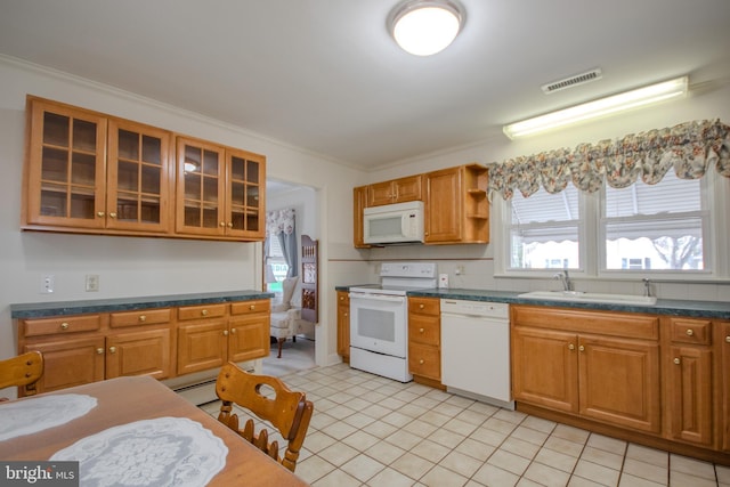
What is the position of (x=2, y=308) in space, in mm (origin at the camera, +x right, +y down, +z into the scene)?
(-2269, 407, 2211)

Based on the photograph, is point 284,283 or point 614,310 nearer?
point 614,310

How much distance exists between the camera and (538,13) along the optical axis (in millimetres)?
1840

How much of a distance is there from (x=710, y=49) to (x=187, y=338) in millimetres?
3938

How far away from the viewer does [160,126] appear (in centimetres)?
289

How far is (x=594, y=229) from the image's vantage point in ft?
10.0

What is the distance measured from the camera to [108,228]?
239 centimetres

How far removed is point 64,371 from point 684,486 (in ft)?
11.7

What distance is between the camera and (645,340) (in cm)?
230

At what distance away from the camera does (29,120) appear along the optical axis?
213cm

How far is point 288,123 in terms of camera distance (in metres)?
3.28

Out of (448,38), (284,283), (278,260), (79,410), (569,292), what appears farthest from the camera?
(278,260)

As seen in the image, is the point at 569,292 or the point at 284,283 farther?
the point at 284,283

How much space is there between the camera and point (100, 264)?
259cm

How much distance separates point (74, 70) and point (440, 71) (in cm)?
247

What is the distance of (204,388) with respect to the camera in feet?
9.75

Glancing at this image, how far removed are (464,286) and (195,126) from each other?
305 cm

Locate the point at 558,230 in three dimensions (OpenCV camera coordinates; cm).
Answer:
(180, -12, 329)

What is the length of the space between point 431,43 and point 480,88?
0.85 m

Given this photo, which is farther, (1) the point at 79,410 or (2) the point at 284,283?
(2) the point at 284,283

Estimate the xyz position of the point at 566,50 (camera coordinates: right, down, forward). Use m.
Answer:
(1.23, -1.18, 2.16)

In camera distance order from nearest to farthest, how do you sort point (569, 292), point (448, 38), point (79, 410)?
point (79, 410) → point (448, 38) → point (569, 292)

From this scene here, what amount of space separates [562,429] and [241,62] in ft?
11.2
